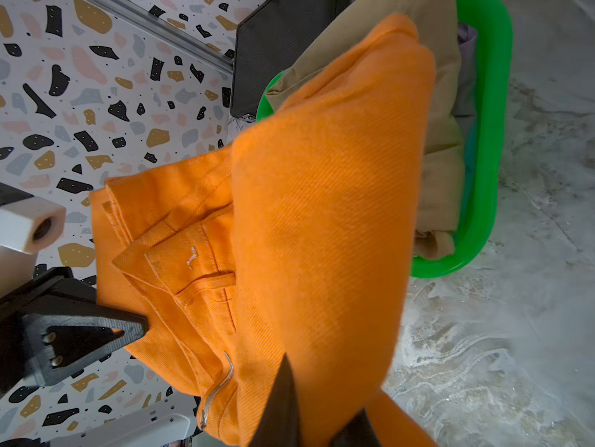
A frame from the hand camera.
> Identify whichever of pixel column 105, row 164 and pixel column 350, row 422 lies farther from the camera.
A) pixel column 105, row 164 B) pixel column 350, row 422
A
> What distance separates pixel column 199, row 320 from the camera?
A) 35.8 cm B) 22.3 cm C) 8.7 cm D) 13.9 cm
B
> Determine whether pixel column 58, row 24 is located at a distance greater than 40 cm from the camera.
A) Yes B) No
A
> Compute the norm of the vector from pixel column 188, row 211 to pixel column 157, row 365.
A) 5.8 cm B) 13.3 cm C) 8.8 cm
B
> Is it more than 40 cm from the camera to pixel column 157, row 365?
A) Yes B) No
B
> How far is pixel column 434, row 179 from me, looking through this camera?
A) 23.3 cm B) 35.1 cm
A
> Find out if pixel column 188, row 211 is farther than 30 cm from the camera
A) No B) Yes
A
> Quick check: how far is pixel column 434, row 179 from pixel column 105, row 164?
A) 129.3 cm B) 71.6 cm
B
